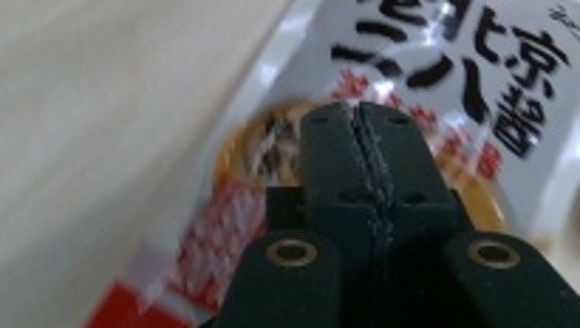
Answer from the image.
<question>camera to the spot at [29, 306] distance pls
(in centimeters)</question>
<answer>14.7</answer>
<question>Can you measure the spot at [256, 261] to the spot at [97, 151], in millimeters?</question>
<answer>101</answer>
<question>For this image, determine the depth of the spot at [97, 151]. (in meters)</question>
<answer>0.158</answer>
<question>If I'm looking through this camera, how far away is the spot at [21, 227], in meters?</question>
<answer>0.151</answer>
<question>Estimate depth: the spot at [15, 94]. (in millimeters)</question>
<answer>159</answer>
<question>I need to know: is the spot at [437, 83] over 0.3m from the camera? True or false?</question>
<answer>False.</answer>
